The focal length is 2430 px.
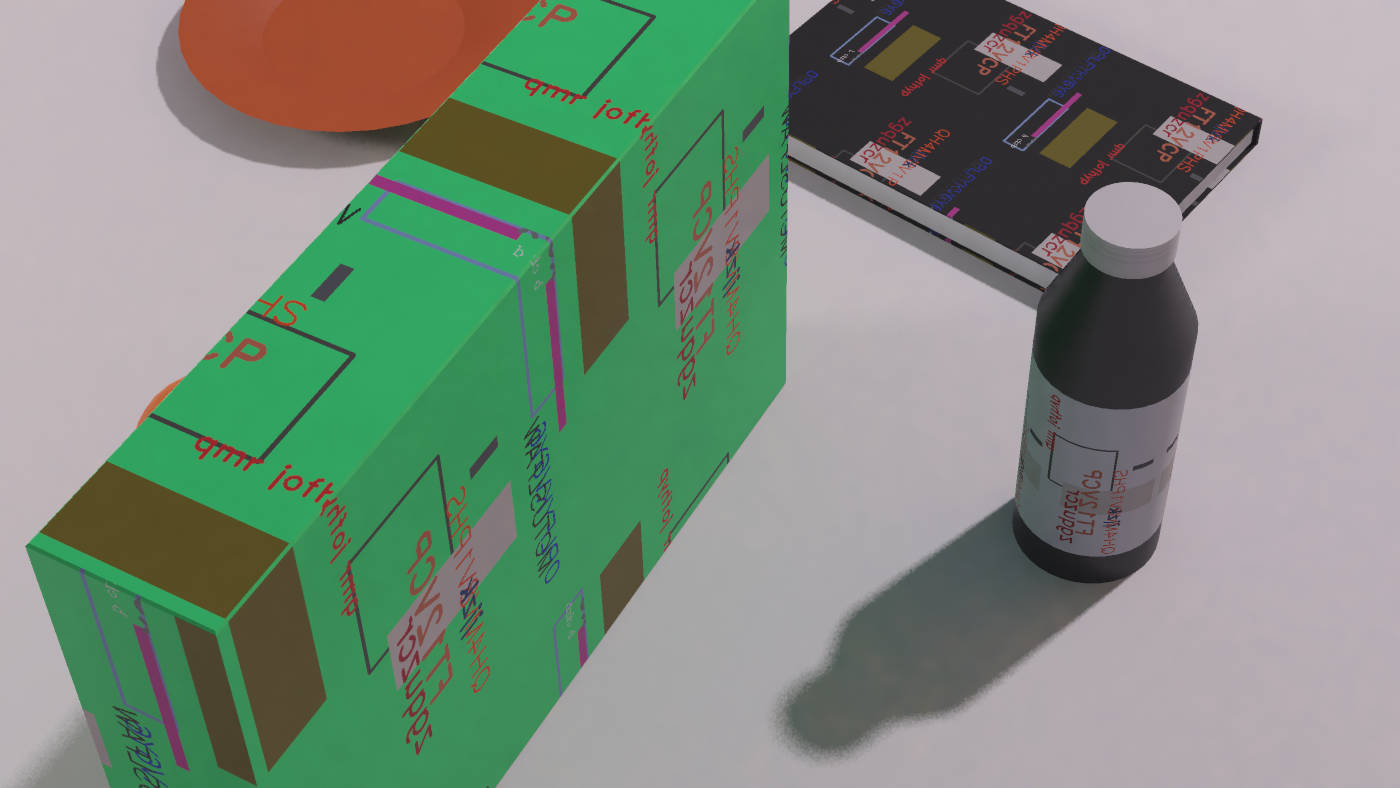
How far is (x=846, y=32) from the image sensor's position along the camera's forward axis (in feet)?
3.369

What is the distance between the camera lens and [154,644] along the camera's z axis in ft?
2.004

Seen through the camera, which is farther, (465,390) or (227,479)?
(465,390)

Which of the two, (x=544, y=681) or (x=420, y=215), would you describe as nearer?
(x=420, y=215)

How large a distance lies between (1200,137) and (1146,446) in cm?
22.7

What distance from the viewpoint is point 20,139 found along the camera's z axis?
1.012 m

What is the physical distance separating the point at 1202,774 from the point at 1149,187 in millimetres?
192

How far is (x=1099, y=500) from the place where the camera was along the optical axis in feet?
2.660

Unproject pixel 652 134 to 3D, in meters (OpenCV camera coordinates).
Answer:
(-0.014, -0.076, 0.718)

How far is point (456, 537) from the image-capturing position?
69.4cm

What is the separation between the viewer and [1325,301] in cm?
93.4

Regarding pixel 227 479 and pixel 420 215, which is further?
pixel 420 215

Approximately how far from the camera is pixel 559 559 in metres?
0.770

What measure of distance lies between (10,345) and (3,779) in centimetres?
20.1

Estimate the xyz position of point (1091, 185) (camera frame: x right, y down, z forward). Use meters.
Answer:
(0.154, -0.082, 0.960)

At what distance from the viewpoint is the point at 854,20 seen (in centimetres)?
103.2

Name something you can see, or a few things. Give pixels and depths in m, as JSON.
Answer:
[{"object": "book", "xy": [995, 124], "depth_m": 0.985}]

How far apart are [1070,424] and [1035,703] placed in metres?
0.096
